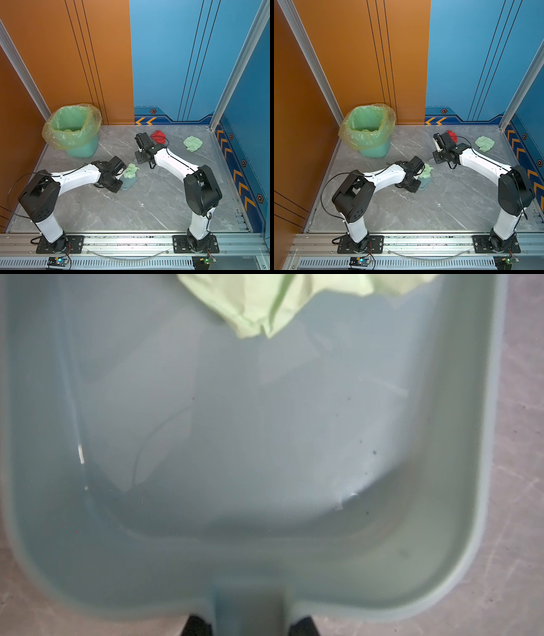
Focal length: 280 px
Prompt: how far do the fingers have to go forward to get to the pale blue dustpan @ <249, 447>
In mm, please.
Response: 21 mm

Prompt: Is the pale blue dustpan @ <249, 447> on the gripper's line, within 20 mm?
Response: No

